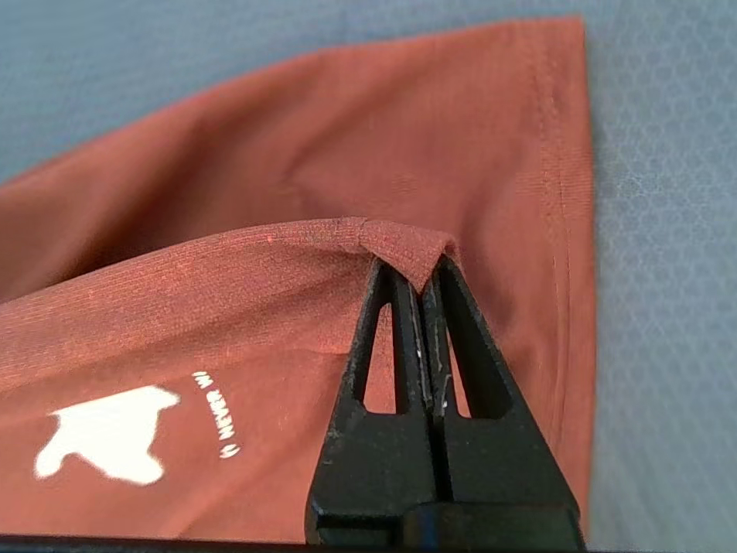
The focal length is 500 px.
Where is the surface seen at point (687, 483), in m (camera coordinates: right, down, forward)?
(0.125, 0.081, 0.193)

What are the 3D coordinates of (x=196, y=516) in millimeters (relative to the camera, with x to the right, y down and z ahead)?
(-67, 94, 194)

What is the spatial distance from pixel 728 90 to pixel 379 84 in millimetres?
139

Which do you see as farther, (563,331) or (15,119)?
(15,119)

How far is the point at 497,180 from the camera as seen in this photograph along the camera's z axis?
0.187 m

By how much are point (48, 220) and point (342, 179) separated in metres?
0.127

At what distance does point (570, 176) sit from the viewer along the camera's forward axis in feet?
0.606

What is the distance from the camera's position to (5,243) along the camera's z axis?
213 millimetres

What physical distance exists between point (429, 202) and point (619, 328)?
0.302ft

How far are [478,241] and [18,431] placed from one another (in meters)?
0.201

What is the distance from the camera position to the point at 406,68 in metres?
0.194

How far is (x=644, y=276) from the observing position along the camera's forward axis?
0.198 meters

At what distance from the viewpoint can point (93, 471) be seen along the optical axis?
20.2 centimetres

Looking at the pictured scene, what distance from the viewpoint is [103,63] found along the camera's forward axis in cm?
24.8

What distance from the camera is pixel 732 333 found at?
191 millimetres

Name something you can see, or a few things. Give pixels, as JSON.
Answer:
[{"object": "leg hem", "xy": [398, 246]}]

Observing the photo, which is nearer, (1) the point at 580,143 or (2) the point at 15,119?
(1) the point at 580,143
